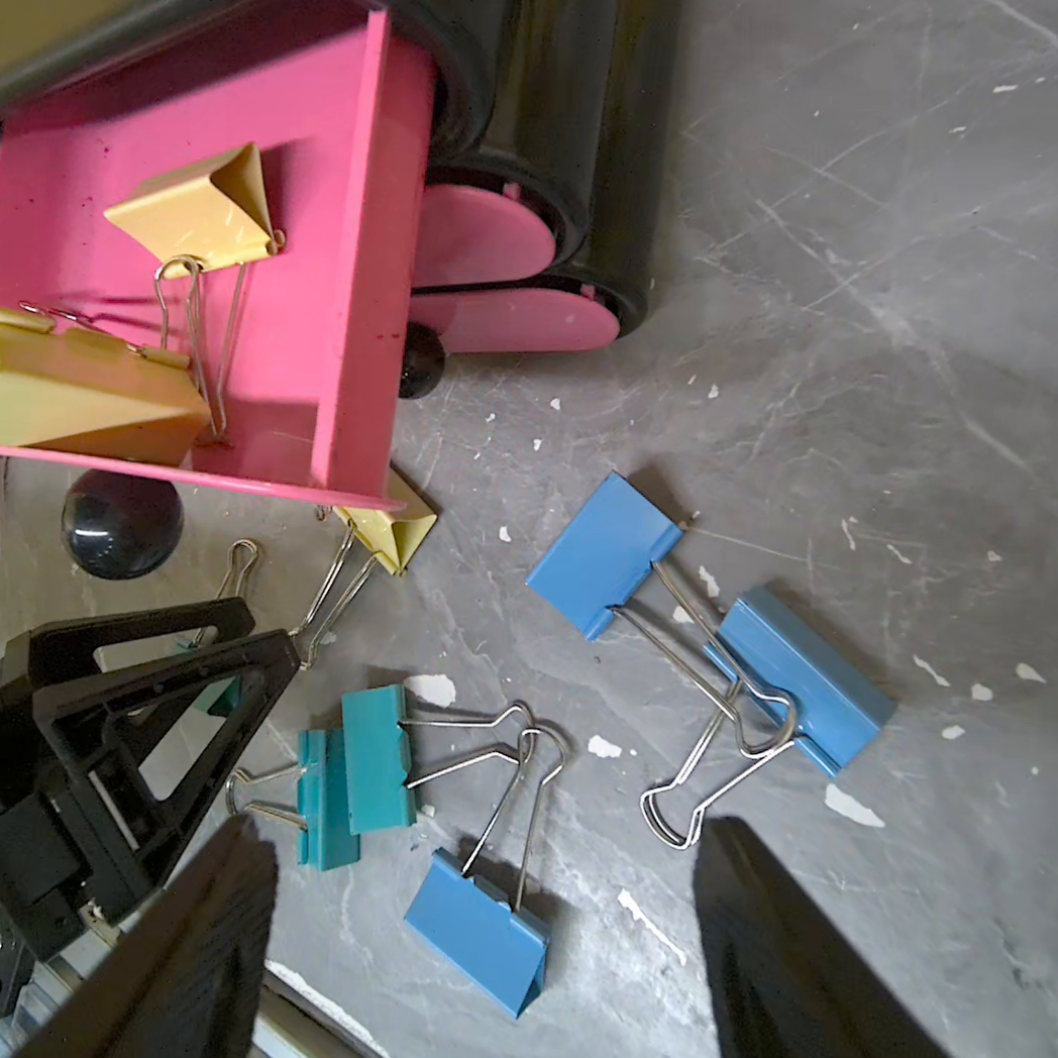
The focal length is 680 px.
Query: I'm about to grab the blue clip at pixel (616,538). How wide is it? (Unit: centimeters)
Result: approx. 3.3 centimeters
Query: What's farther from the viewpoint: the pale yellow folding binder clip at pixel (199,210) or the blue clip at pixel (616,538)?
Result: the blue clip
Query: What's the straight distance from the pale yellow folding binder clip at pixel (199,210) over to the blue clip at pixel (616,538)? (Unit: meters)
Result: approx. 0.167 meters
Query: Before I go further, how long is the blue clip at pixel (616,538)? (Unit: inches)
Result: approx. 2.0 inches
